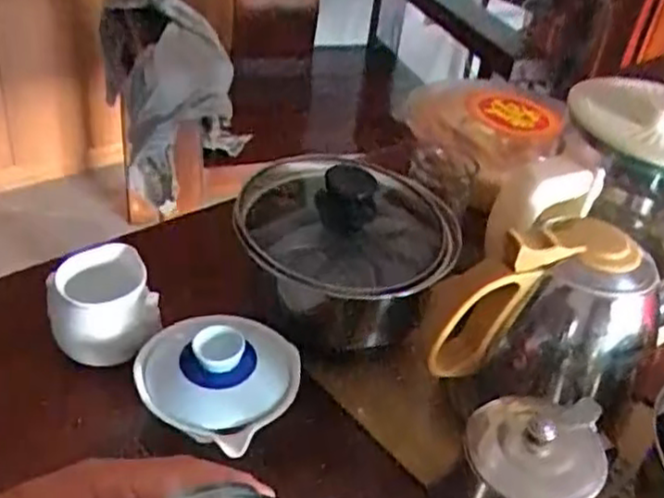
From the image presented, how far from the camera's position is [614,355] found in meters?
0.452

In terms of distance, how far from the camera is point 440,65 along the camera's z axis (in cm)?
282.3

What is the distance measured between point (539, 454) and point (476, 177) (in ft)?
1.155

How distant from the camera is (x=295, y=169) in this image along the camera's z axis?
23.40 inches

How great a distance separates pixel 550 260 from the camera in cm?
43.8

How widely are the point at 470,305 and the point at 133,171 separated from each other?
80.6 centimetres

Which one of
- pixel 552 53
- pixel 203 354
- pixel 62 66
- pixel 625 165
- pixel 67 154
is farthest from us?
pixel 67 154

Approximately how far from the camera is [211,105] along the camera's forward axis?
1182 mm

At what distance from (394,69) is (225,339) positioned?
1.428 m

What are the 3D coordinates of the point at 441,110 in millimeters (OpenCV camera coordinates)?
(134, -169, 886)

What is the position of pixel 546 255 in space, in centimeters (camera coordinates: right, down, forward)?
(12.9, 0.4, 43.5)

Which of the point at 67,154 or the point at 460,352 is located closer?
the point at 460,352

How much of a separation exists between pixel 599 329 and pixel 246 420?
0.225m

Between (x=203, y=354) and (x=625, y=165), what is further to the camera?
(x=625, y=165)

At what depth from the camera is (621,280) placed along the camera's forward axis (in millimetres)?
444

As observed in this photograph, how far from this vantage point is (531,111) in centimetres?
80.5

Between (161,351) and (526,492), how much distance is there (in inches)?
10.18

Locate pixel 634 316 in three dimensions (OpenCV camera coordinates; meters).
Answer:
(0.186, 0.041, 0.444)

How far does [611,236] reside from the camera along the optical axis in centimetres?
44.4

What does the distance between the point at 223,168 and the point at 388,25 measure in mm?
803

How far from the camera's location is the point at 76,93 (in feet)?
4.013

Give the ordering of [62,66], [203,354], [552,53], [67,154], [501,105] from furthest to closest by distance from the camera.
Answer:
[67,154] > [552,53] > [62,66] > [501,105] > [203,354]

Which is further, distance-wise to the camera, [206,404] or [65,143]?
[65,143]
